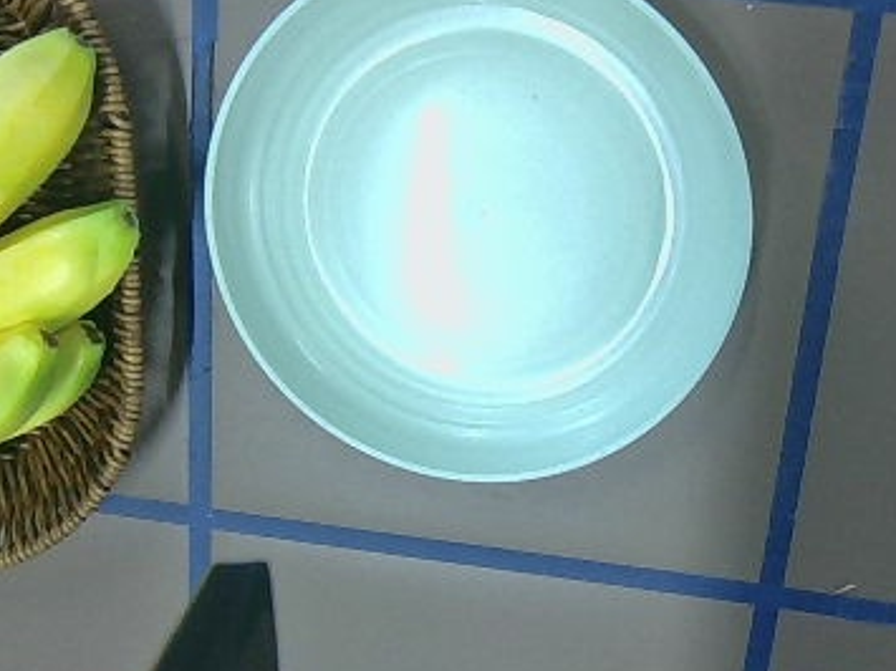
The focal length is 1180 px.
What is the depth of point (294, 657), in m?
0.51
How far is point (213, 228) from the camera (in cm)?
42.8
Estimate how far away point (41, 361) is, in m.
0.40
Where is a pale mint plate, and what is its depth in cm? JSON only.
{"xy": [480, 200], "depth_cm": 43.5}
